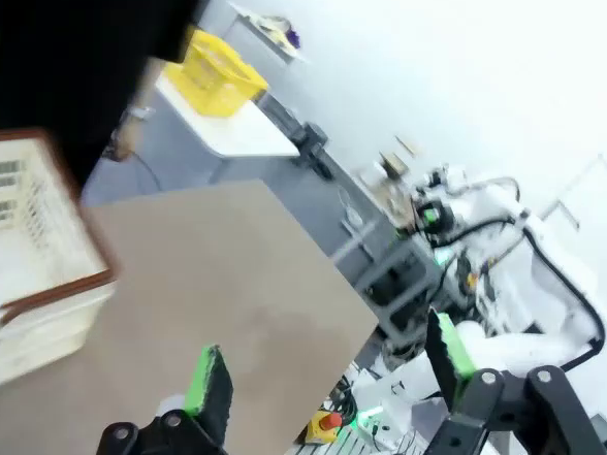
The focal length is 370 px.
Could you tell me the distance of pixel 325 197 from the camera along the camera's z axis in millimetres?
3977

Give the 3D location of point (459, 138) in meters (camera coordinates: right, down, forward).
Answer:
(1.792, -1.019, 3.972)

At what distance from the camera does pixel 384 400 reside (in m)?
0.919

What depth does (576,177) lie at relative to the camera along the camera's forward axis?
11.334 feet

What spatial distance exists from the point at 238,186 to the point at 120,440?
103.9 centimetres

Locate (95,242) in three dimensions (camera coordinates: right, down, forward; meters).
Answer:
(-0.240, 0.018, 0.387)

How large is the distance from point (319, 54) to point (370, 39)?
670mm

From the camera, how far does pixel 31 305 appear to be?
28.2cm

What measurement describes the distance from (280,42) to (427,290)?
260.2 cm

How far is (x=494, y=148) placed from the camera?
381.6 cm

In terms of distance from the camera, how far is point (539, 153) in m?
3.604

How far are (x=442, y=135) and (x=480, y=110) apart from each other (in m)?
0.545

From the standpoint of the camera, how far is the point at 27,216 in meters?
0.470

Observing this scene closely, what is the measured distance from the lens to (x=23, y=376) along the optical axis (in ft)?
1.239

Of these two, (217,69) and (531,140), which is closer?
(217,69)

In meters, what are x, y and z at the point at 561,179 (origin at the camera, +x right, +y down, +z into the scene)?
(2.926, -0.555, 3.544)

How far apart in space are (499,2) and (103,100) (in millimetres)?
4493

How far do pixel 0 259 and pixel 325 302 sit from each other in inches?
30.87

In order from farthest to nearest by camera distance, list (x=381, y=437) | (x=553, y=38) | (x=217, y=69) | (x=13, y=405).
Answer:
(x=553, y=38) → (x=217, y=69) → (x=381, y=437) → (x=13, y=405)

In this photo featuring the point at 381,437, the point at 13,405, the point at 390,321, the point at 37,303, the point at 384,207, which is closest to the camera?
the point at 37,303

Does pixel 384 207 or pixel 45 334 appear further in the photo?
pixel 384 207

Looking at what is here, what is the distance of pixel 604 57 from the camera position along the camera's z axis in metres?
2.989

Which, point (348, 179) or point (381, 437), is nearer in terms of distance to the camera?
point (381, 437)
